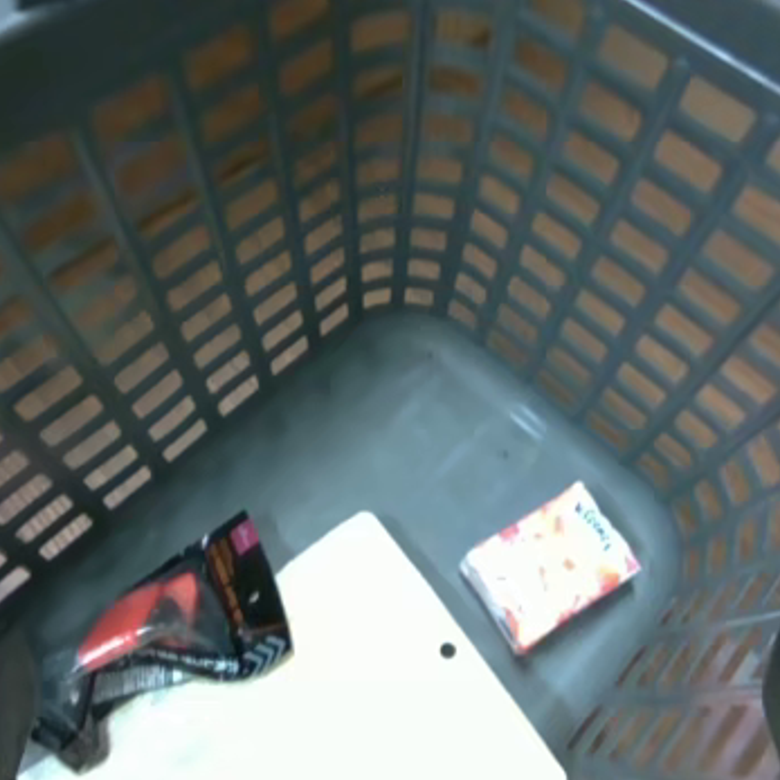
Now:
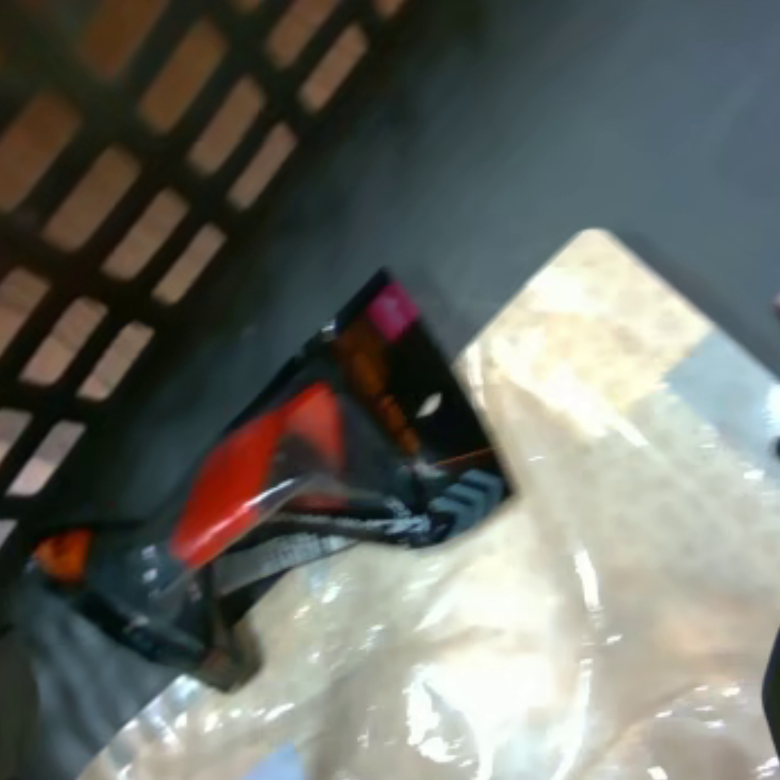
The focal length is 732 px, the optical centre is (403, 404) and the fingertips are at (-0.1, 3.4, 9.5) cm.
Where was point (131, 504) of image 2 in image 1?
[42, 635]
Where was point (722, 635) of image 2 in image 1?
[392, 754]
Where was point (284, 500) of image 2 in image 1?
[152, 637]
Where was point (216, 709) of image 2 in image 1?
out of view
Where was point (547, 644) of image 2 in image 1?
[289, 751]
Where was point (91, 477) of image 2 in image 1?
[20, 611]
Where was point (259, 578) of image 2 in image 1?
[121, 695]
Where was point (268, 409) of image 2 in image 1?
[154, 582]
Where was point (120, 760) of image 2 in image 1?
out of view
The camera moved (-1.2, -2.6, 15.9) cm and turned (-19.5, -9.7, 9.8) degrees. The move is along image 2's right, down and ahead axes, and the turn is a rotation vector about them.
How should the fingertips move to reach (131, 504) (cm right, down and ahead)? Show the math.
Match in image 1: (42, 635)
Lens distortion: small
With the camera's turn undone = (42, 635) rotated by (19.5, 9.7, -9.8) degrees = (219, 414)
Disparity in y = 414 - 504 = -90 px
Pixels from centre = 414 - 404 = 10 px
Depth = (focal length * move down - pixels from centre * move ahead) / disparity = (732 * (-2.6) - 10 * 15.9) / (-90) = (-1903.2 - 159) / (-90) = -2062.2 / (-90) = 22.9 cm
Right of the camera = (x - centre x) * depth / focal length = (131 - 403) * 22.9 / 732 = -8.5 cm
Down from the camera = (y - centre y) * depth / focal length = (504 - 404) * 22.9 / 732 = 3.1 cm
Offset = (right, down, depth) - fingertips = (-8.5, 3.1, 22.9) - (-0.1, 3.4, 9.5) = (-8.4, -0.3, 13.4) cm
Between the fingers? no
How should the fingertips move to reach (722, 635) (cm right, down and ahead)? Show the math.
Match in image 1: (392, 754)
Lens distortion: small
With the camera's turn undone = (392, 754) rotated by (19.5, 9.7, -9.8) degrees = (548, 472)
Disparity in x = 548 - 722 = -174 px
Pixels from centre = 548 - 403 = 145 px
Depth = (focal length * move right - pixels from centre * move ahead) / disparity = (732 * (-1.2) - 145 * 15.9) / (-174) = (-878.4 - 2305.5) / (-174) = -3183.9 / (-174) = 18.3 cm
Right of the camera = (x - centre x) * depth / focal length = (722 - 403) * 18.3 / 732 = 8.0 cm
Down from the camera = (y - centre y) * depth / focal length = (635 - 404) * 18.3 / 732 = 5.8 cm
Offset = (right, down, depth) - fingertips = (8.0, 5.8, 18.3) - (-0.1, 3.4, 9.5) = (8.1, 2.4, 8.8) cm
Between the fingers? no
